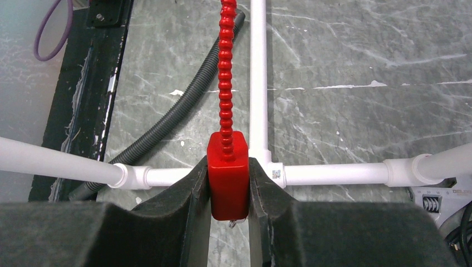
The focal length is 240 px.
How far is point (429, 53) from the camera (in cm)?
34.1
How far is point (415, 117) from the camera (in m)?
0.32
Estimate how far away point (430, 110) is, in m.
0.32
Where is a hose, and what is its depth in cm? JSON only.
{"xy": [141, 147], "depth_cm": 35.8}
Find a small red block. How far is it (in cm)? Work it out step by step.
Location: (228, 173)
Edge pixels: (209, 176), (248, 175)
Size in the image = sqrt((248 - 209)^2 + (176 - 175)^2) = 39 px
True size: about 1.8 cm
Depth = focal length * true size / size in the image = 240 * 1.8 / 39 = 11.1 cm
